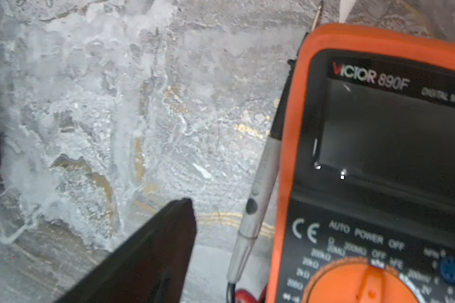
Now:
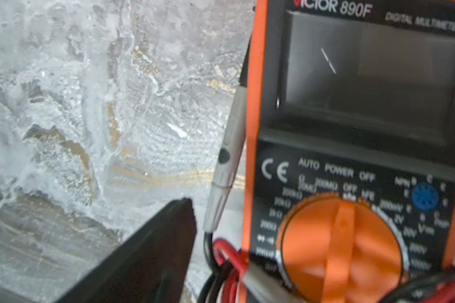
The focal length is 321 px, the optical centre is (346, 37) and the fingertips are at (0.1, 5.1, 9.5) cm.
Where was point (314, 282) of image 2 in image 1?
out of view
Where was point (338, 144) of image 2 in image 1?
[369, 210]
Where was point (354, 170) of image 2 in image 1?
[383, 237]
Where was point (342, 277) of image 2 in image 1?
out of view
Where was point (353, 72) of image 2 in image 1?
[387, 141]
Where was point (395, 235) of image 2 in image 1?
out of view
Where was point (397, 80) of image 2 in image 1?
[430, 152]
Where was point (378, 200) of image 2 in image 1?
[406, 269]
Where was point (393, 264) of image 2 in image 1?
out of view
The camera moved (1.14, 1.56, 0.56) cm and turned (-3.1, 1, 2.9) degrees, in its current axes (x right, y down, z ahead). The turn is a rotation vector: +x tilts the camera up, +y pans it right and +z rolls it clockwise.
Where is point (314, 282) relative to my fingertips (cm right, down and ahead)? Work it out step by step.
Same point in image 1: out of view, so can't triangulate
Depth by eye ≈ 11.2 cm
Right of the camera ≈ -1.1 cm
Down from the camera ≈ 8.0 cm
From the fingertips = (right, down, depth) − fingertips = (-1.1, 8.0, 11.2) − (0.1, 5.1, 9.5) = (-1.2, 2.9, 1.7) cm
Between the fingers? no
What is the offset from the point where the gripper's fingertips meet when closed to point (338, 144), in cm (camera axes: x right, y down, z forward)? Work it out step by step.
Same point in image 1: (369, 210)
Lens distortion: small, but non-square pixels can throw off triangulation
Depth by eye ≈ 10.7 cm
Right of the camera ≈ -0.3 cm
Down from the camera ≈ 3.3 cm
From the fingertips = (right, down, depth) − fingertips = (-0.3, 3.3, 10.7) − (0.1, 5.1, 9.5) = (-0.4, -1.8, 1.2) cm
Between the fingers? no
